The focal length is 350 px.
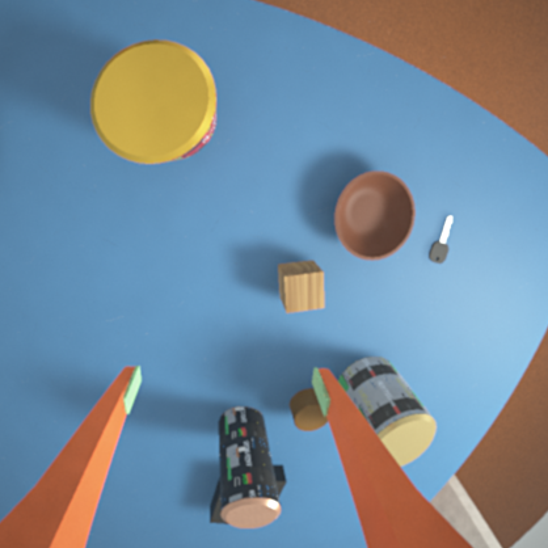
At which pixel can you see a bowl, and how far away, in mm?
(375,215), 324 mm

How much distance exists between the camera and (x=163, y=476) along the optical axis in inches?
15.98

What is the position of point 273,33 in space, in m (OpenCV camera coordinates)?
(0.004, -0.208, 0.257)

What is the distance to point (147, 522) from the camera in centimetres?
44.4

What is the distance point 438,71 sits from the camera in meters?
0.95

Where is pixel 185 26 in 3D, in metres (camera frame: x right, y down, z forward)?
(-0.072, -0.212, 0.243)

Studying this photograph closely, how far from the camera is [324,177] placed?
0.31 m

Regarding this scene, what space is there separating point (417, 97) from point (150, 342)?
36.1cm

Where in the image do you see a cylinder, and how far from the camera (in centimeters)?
[307, 411], 35.7 centimeters

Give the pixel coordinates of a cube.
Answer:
(300, 286)

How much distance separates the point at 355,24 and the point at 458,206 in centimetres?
86.5

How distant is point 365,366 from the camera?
0.36m

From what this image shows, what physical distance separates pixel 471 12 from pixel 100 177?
1.37 meters

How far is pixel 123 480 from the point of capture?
0.40m

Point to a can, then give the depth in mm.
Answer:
[154,102], 169 mm

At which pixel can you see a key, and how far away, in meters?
(441, 245), 0.348 meters

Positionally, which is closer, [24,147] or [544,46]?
[24,147]

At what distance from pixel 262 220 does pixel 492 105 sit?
1.21 m

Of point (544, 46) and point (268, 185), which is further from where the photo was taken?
point (544, 46)

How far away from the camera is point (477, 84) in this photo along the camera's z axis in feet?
3.23

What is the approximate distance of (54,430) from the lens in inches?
14.14
